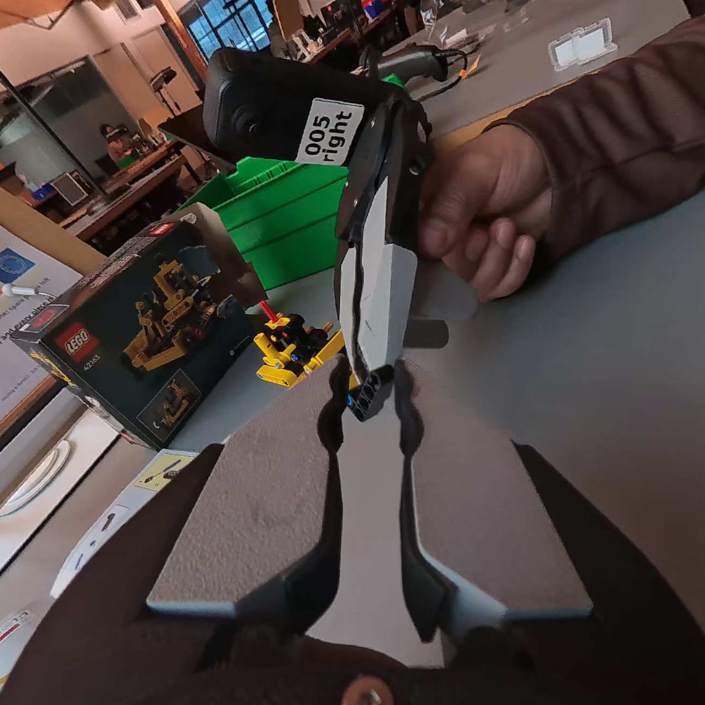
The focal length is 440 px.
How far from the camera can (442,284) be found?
0.210m

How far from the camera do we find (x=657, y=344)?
0.662ft

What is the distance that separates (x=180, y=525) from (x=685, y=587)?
0.498ft

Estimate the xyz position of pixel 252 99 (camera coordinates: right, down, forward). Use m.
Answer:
(-0.047, -0.118, 0.227)

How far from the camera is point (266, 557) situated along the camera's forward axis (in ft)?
0.223

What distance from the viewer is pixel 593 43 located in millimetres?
481

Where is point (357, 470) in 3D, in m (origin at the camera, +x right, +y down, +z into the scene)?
(0.003, 0.067, 0.234)

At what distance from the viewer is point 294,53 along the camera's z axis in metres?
3.586

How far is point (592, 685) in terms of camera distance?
4.9 cm

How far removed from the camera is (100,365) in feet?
1.024

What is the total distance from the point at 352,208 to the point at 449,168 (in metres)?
0.054

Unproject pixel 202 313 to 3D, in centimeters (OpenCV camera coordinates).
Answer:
(-12.6, -2.9, 38.2)

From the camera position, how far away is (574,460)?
17.6cm

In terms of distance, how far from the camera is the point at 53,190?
4580 mm

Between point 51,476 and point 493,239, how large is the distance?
427 mm

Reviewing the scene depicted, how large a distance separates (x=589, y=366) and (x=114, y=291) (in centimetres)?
30.8
